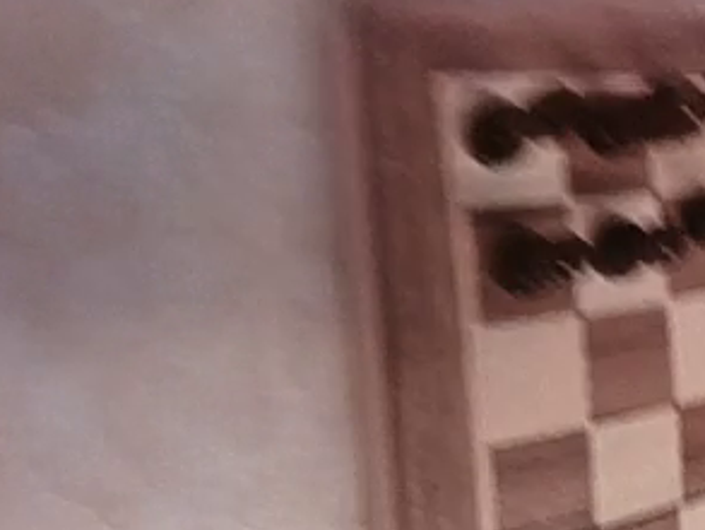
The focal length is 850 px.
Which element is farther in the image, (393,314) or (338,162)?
(338,162)

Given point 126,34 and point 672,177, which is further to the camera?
point 672,177

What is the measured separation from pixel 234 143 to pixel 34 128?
5.1 centimetres

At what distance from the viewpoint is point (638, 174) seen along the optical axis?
227 mm

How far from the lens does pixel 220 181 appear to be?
8.40 inches

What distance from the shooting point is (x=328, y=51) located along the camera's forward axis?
22.5cm

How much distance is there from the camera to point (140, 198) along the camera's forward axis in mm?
206

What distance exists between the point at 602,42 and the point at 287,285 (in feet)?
0.362

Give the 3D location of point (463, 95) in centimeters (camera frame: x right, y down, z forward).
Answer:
(2.8, -4.2, 21.0)

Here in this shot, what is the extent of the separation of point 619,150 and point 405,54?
6.7 cm

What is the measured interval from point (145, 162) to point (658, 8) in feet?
0.577

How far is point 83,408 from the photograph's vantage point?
0.199 meters

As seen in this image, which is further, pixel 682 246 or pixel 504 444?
pixel 682 246

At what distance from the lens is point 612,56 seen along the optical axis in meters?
0.227

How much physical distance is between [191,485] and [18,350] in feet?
0.179

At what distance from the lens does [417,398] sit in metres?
0.200

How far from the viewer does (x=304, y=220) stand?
220mm

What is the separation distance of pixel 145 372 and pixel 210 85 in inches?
2.93

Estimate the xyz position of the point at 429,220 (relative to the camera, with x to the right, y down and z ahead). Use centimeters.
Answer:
(1.9, -1.1, 20.4)

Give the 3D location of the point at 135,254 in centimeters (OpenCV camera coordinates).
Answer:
(-5.3, -0.2, 20.5)

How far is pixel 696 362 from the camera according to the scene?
9.04 inches
